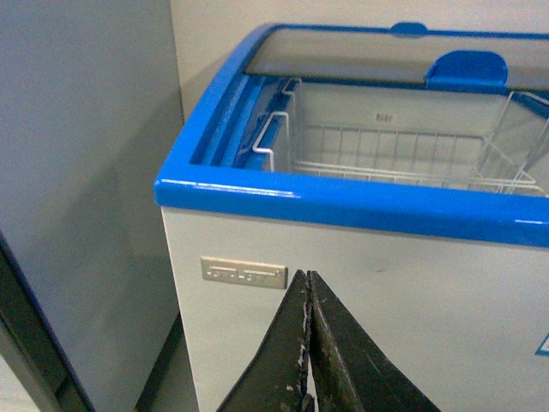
[INFO] distance from camera to pixel (x=433, y=253): 9.5 inches.
[INFO] farther from lens, pixel (x=58, y=348) or pixel (x=256, y=185): Pixel (x=58, y=348).
[INFO] nearer of pixel (x=285, y=371) and pixel (x=325, y=187): Pixel (x=285, y=371).
[INFO] pixel (x=169, y=44) camera range: 29.0 inches.
[INFO] measured depth of pixel (x=536, y=175): 21.2 inches.
[INFO] pixel (x=433, y=253) → pixel (x=169, y=44) length: 28.2 inches.
